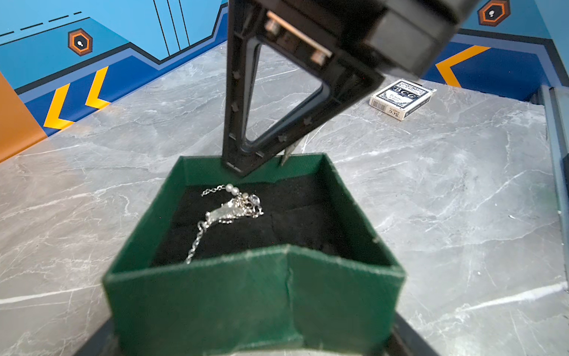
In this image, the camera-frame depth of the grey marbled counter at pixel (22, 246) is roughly 27.6 cm.
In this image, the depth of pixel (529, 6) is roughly 47.1 cm.
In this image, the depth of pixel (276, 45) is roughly 9.7 cm.
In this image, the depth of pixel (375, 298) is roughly 7.0 cm.
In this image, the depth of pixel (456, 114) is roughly 46.2 cm.
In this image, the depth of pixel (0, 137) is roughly 37.8 cm.
